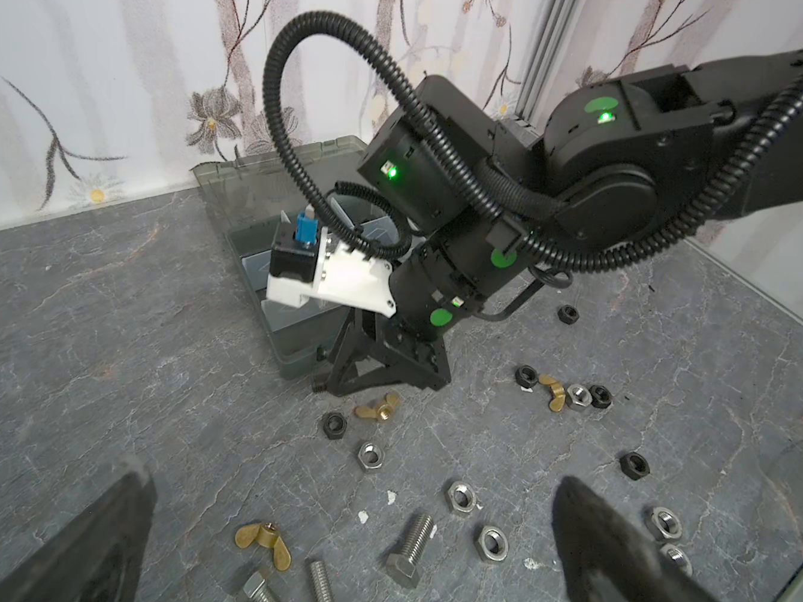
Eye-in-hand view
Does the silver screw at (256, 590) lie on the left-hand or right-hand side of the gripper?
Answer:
Left for the silver screw at (256, 590).
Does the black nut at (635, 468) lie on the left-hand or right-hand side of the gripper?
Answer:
Right for the black nut at (635, 468).
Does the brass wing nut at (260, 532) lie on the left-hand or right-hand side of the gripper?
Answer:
Left for the brass wing nut at (260, 532).
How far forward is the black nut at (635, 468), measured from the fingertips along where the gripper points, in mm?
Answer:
About 204 millimeters.
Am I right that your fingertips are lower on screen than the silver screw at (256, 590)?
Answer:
No.
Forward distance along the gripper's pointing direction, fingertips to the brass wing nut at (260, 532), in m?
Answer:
Still 0.137 meters.
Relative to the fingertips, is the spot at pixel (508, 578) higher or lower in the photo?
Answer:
In the photo, the spot at pixel (508, 578) appears lower than the fingertips.
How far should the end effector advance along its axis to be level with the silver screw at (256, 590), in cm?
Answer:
The silver screw at (256, 590): 10.1 centimeters.
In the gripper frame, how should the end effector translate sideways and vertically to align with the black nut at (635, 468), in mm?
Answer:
It's 284 millimeters to the right and 260 millimeters down.
